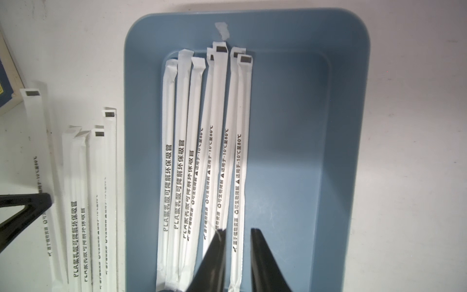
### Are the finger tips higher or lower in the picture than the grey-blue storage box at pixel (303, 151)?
lower

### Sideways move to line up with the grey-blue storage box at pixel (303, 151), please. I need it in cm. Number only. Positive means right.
+6.6

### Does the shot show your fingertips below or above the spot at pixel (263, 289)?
above

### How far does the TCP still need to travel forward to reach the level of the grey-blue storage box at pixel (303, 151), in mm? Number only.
76

